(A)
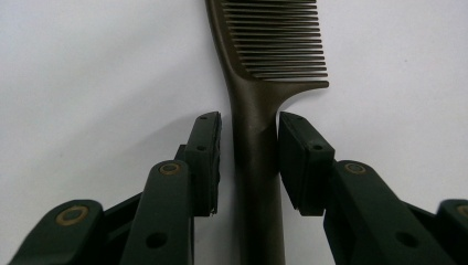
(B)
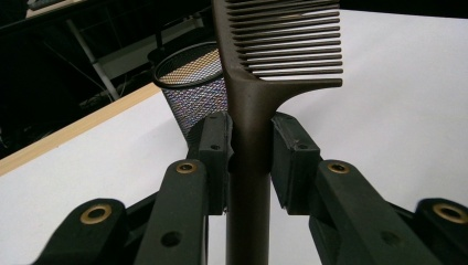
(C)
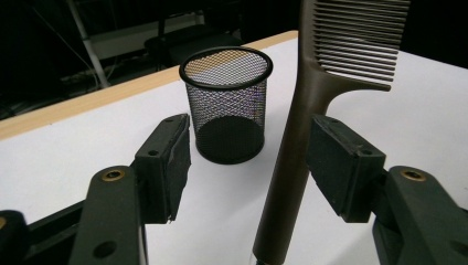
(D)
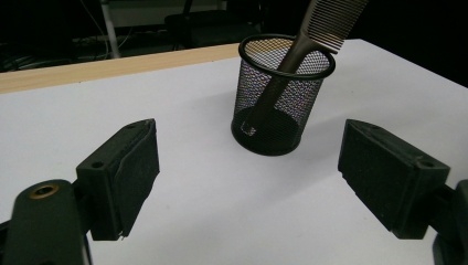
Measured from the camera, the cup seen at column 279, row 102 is 21 cm away.
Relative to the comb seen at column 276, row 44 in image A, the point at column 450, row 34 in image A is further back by 2 cm.
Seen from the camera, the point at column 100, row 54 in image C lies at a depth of 145 cm.
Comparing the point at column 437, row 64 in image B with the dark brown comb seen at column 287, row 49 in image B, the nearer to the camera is the dark brown comb seen at column 287, row 49 in image B.
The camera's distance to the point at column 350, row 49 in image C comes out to 12 cm.
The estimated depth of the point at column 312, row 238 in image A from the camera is 12 cm.
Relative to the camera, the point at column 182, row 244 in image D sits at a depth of 18 cm.
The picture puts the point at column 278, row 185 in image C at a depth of 13 cm.
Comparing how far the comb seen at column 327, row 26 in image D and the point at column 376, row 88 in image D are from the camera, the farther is the point at column 376, row 88 in image D.
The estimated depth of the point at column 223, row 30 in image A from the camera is 9 cm.
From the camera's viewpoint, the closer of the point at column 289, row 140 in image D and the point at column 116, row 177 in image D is the point at column 116, row 177 in image D.
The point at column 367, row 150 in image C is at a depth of 7 cm.
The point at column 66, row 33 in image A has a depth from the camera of 11 cm.
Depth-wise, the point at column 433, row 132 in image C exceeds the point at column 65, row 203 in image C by 6 cm.
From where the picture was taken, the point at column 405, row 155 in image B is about 22 cm away.
